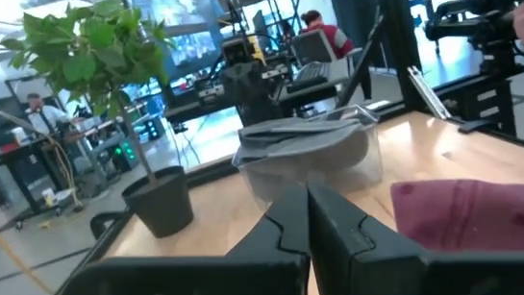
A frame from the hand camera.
For the fingers to point straight at the maroon hat @ <482, 210>, how much horizontal and vertical travel is needed? A rough figure will do.
Answer: Translate 119 millimeters right and 56 millimeters down.
What is the separation between the fingertips and the grey hat @ <300, 138>? A rough figure will do.
Answer: 376 millimeters away.
How far in front of the tool tip does the maroon hat @ <482, 210> sit along the gripper's pointing direction, ignoring sideways offset? A rough figure will do.
Answer: 67 millimeters ahead.
